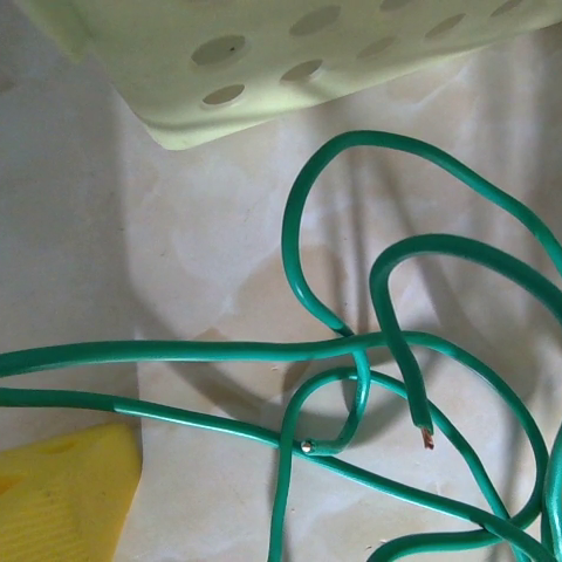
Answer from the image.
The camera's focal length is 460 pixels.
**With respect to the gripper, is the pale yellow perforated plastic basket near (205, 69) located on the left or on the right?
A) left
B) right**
A)

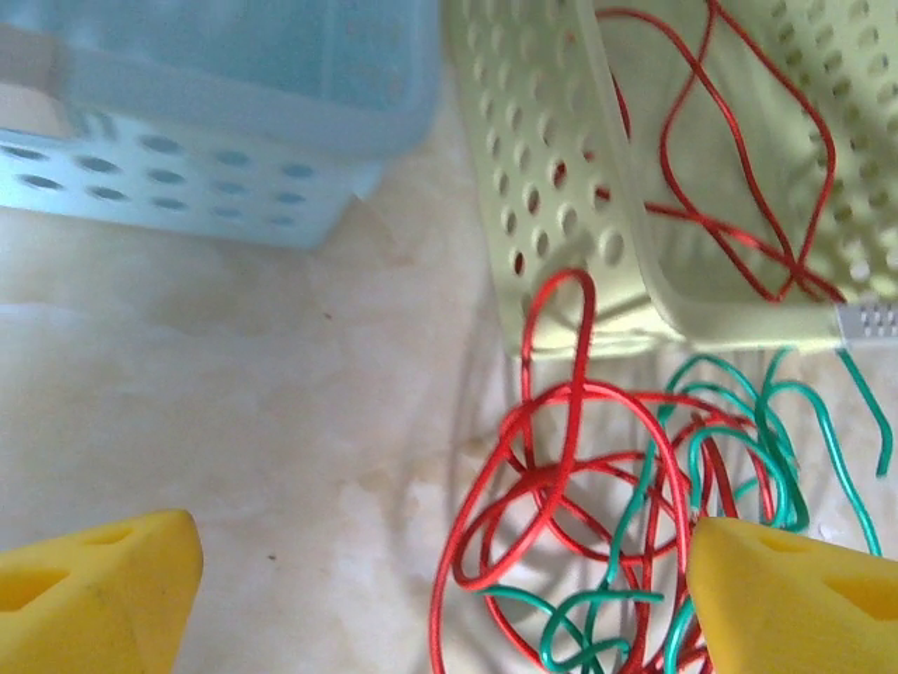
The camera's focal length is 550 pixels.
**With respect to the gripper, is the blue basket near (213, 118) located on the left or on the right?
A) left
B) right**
A)

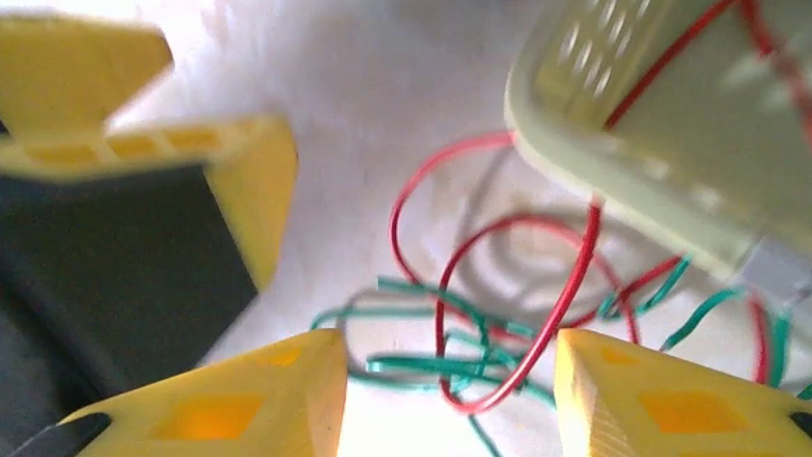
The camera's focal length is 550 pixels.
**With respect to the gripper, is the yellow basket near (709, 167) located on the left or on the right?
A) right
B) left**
A)

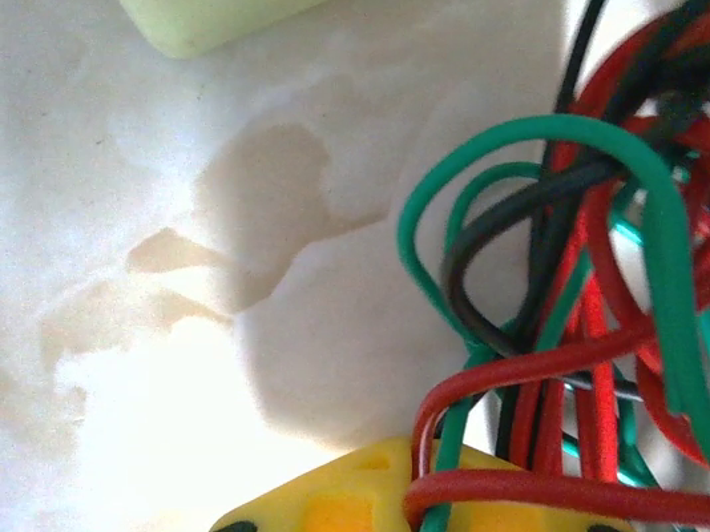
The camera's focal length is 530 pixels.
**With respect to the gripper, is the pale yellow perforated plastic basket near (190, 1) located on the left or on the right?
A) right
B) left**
B)

